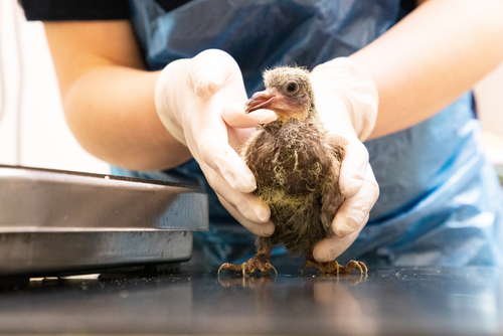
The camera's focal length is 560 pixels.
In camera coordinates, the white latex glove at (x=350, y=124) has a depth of 480 mm.
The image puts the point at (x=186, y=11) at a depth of 548 mm.
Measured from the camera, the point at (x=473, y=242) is 580 mm away.
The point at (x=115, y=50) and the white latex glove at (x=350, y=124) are 280 mm apart.
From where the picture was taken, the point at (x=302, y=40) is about 562 mm away.
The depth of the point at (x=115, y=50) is 609 mm.
